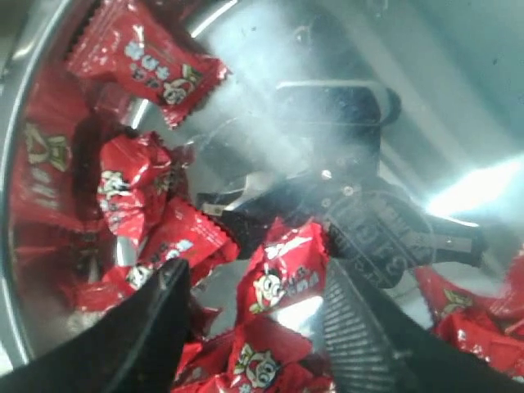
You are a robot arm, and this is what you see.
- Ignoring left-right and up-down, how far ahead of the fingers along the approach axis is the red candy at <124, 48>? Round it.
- 2 centimetres.
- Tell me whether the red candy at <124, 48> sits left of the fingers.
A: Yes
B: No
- A
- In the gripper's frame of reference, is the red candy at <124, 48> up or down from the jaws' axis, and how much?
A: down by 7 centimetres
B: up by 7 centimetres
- B
